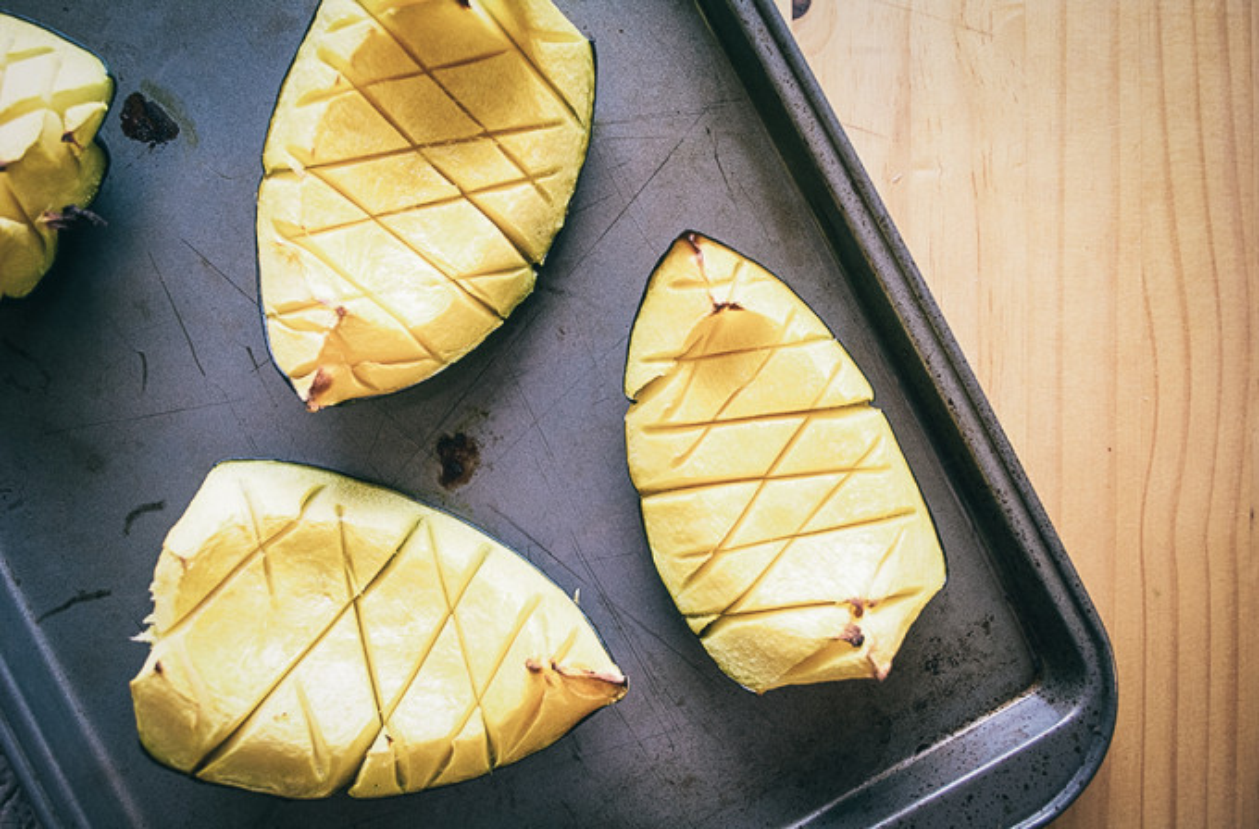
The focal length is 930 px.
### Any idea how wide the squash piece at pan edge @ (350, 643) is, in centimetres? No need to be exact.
around 9 centimetres

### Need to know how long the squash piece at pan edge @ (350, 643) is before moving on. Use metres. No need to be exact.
around 0.13 metres

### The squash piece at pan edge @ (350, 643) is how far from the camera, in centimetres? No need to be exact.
around 26 centimetres

